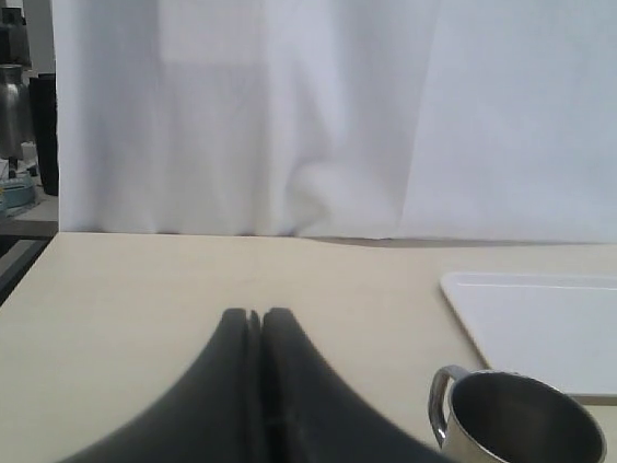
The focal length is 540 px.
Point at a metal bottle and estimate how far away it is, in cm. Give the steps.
Pixel: (10, 94)
Edge pixels: (6, 65), (15, 157)
Size in the image = √((15 - 6)² + (157 - 65)²) = 92 px
Physical size ≈ 17.0 cm
Distance = focal length × physical size / size in the image = 540 × 17.0 / 92 = 99.8 cm
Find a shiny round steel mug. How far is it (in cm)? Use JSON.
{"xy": [513, 428], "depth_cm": 34.6}
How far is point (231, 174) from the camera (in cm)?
66.9
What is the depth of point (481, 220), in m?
0.699
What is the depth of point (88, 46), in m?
0.610
